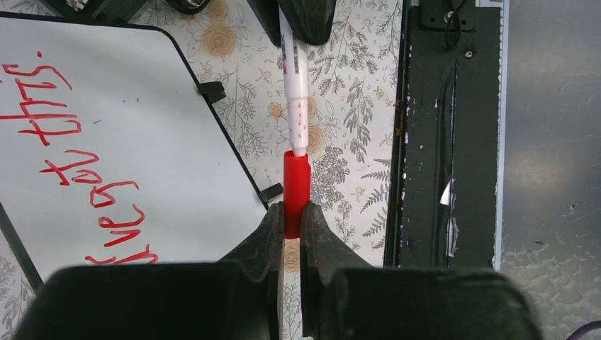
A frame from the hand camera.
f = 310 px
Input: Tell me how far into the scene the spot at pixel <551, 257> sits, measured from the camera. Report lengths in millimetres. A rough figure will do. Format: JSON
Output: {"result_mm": 381}
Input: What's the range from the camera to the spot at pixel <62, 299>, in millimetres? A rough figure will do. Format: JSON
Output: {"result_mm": 32}
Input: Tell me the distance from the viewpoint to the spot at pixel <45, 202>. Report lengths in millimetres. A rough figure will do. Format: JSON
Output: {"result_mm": 218}
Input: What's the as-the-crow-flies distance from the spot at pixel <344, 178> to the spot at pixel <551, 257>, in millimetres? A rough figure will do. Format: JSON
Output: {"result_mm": 280}
